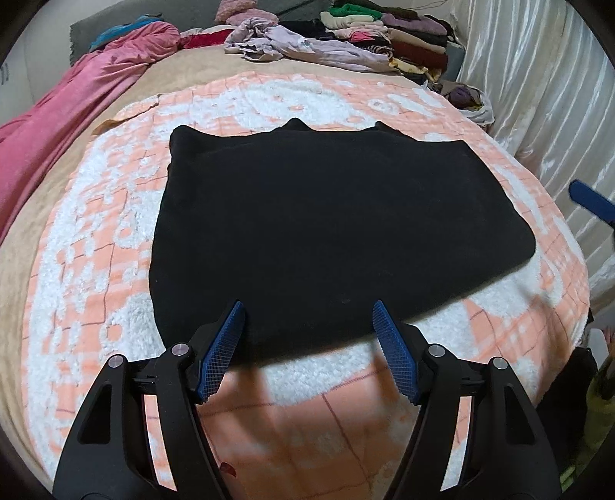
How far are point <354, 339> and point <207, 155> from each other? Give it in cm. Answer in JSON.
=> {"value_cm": 20.0}
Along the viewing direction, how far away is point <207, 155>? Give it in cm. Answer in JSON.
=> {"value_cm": 19.8}
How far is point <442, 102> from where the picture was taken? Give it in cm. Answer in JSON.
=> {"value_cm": 54.5}
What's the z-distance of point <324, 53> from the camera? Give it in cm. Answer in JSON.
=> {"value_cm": 60.5}
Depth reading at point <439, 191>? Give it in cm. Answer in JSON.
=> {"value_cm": 22.4}
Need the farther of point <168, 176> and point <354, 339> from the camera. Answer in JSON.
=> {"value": "point <168, 176>"}
